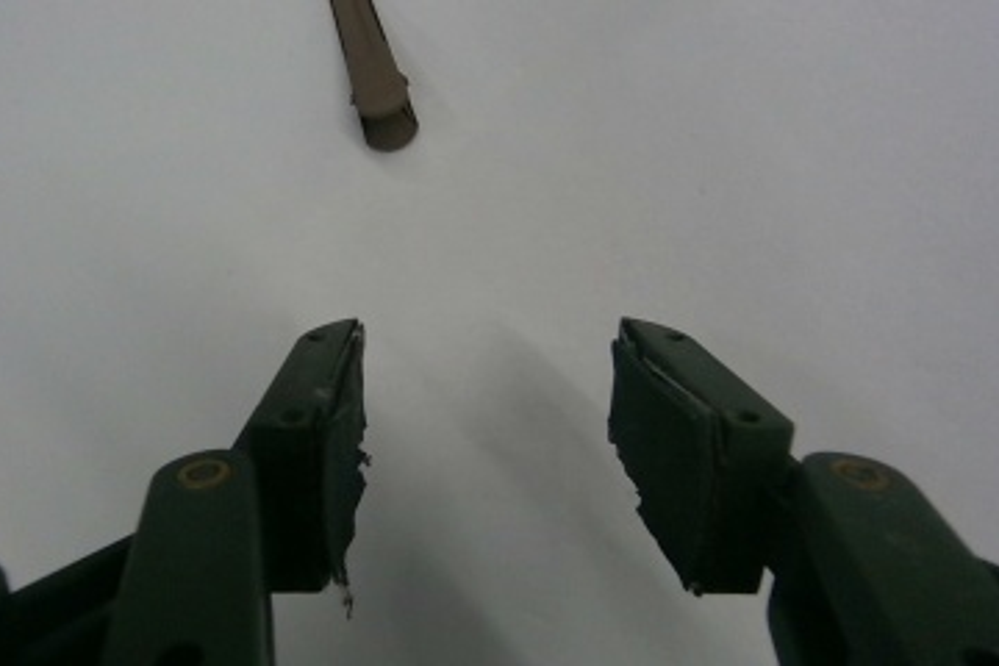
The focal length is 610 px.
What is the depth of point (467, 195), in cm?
14.9
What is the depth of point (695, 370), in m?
0.082
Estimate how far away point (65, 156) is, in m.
0.159
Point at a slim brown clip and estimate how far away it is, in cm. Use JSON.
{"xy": [378, 81], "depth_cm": 14.4}
